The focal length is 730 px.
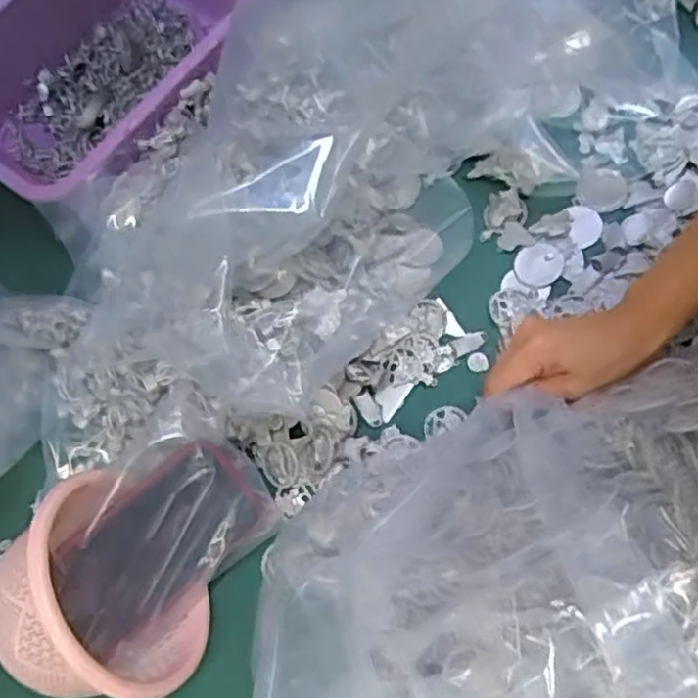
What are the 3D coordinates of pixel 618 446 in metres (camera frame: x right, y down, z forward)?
(0.151, 0.056, 0.414)

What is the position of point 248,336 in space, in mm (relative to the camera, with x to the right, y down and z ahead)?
(-75, -9, 535)

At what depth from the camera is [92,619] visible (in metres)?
0.477

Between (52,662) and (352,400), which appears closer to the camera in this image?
(52,662)

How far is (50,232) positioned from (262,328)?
23.8cm

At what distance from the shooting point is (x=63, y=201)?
62.9 cm

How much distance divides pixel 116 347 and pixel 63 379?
6.7 cm

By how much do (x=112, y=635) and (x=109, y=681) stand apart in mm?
76

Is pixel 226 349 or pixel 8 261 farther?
pixel 8 261

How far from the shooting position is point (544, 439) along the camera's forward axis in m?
0.453

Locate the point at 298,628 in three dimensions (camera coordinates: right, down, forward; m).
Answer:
(-0.036, 0.196, 0.500)

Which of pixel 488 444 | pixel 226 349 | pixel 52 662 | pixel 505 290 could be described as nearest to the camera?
pixel 52 662

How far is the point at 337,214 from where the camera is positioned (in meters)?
0.609

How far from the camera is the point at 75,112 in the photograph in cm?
72.7

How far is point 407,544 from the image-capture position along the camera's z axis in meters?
0.459

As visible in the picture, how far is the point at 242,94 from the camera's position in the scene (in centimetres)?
61.0

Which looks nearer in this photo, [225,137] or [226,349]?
[226,349]

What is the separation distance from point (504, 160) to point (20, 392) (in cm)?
45.9

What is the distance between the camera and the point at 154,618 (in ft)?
1.619

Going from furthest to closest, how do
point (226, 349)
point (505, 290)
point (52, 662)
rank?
point (505, 290) > point (226, 349) > point (52, 662)

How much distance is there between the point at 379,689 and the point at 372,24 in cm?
52.9

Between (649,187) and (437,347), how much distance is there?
0.218m

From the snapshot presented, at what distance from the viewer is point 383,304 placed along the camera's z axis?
571 mm
